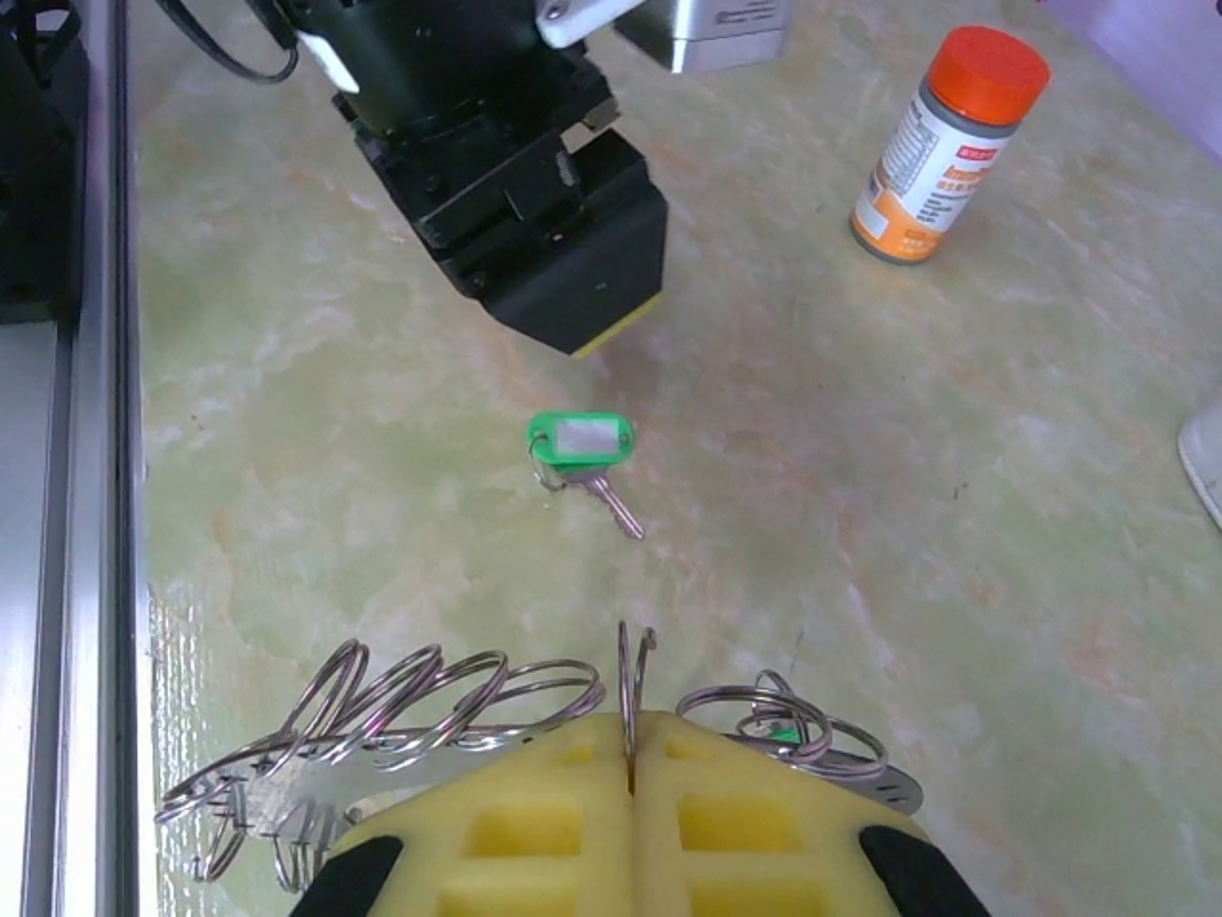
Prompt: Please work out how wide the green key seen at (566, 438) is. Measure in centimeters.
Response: 2.2 cm

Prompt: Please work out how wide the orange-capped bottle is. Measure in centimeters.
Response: 4.9 cm

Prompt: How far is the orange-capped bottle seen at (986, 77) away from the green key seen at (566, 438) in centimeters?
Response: 25.1 cm

